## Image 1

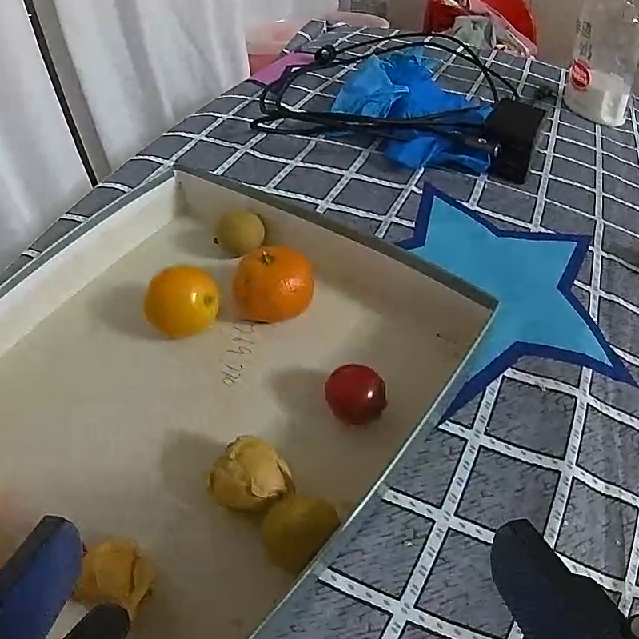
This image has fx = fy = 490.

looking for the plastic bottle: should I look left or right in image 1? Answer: Right.
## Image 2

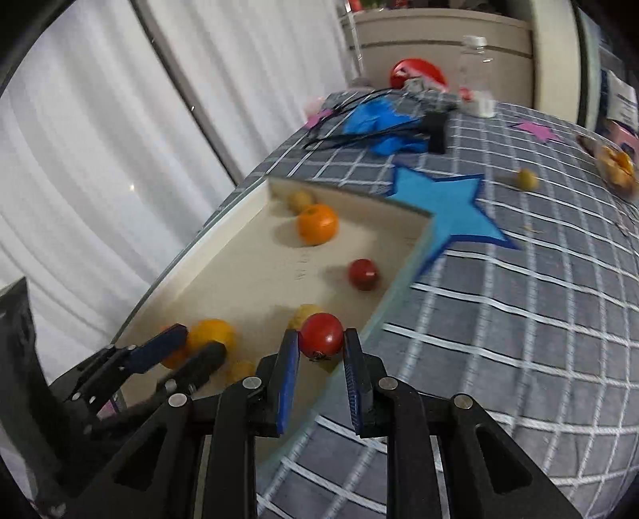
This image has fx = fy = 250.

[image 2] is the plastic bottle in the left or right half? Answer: Right.
